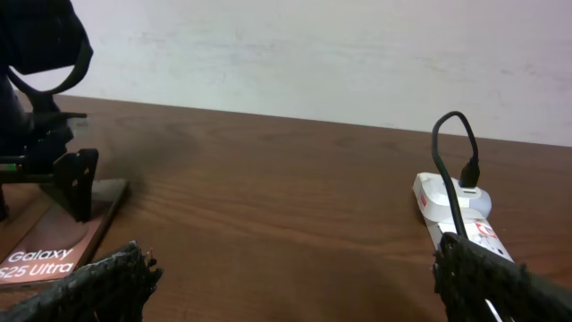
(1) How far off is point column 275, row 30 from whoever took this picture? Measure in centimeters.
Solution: 51.8 cm
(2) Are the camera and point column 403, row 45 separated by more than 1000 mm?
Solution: nope
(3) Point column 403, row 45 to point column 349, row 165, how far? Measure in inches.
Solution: 9.1 in
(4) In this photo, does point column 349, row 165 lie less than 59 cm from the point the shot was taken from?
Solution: yep
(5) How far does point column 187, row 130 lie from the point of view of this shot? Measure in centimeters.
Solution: 54.8 cm
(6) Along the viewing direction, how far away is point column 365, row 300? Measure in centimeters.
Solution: 26.0 cm
